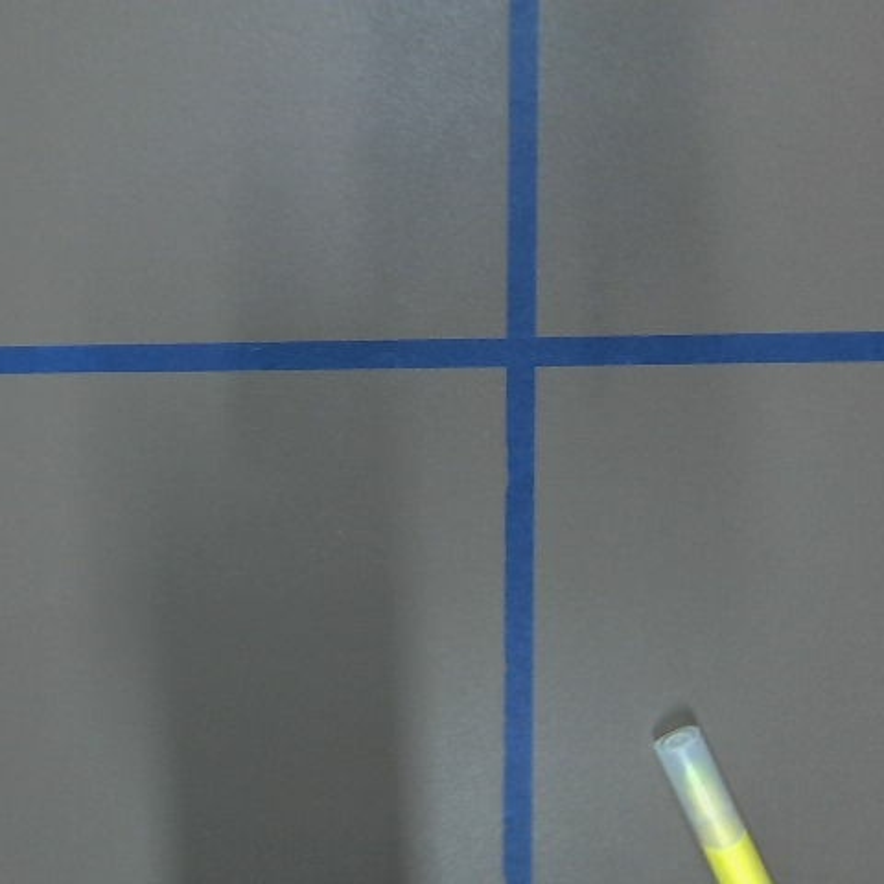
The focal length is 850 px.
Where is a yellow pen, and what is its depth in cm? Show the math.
Location: (684, 754)
Edges: (690, 821), (733, 801)
Size in pixels = sqrt((733 - 690)^2 + (821 - 801)^2) = 47 px
Physical size ≈ 1.6 cm
Distance from the camera = focal length * physical size / size in pixels = 850 * 1.6 / 47 = 28.9 cm
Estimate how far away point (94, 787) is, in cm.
30.0
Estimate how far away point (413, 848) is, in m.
0.29
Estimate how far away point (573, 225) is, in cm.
28.4
